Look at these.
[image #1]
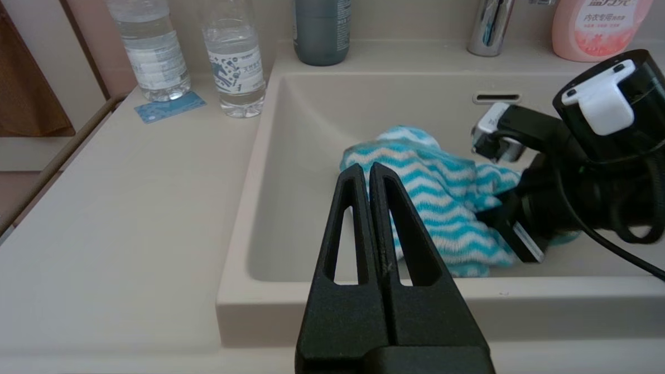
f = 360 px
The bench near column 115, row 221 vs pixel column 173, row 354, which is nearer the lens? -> pixel column 173, row 354
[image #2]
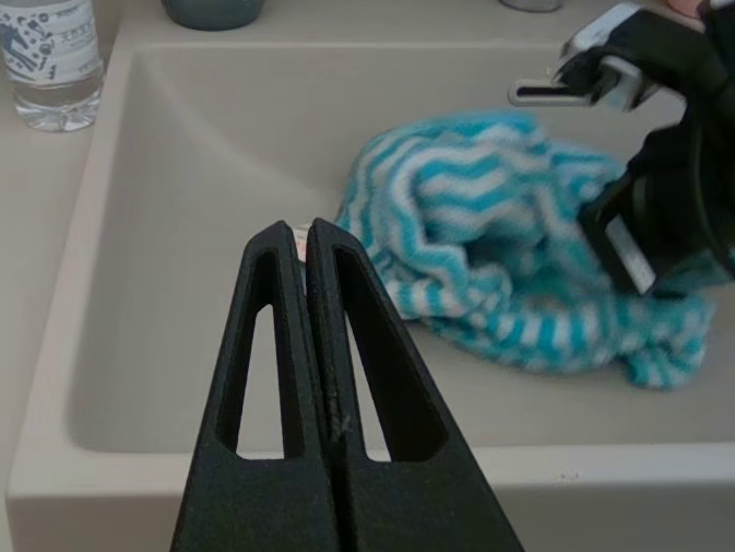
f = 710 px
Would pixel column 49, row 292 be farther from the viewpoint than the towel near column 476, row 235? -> no
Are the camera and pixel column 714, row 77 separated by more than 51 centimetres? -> no
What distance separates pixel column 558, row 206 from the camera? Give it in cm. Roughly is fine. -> 39
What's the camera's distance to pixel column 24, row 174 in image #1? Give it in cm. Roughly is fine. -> 67
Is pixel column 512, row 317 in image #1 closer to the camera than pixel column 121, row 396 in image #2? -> yes
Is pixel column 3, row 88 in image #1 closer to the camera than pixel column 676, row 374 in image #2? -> no
